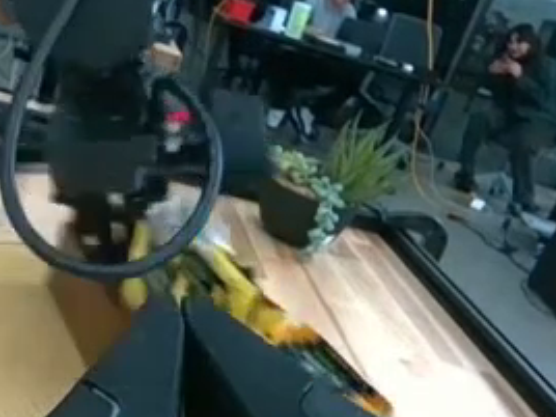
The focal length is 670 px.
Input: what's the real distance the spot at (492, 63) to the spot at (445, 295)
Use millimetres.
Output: approximately 3637 millimetres
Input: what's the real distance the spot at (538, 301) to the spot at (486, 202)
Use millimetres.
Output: approximately 752 millimetres
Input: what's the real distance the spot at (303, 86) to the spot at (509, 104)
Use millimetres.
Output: approximately 1073 millimetres
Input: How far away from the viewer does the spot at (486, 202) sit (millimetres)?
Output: approximately 4141 millimetres
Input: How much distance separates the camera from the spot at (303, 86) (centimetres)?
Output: approximately 400.2 centimetres
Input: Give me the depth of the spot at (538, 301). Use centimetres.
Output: approximately 357.0 centimetres
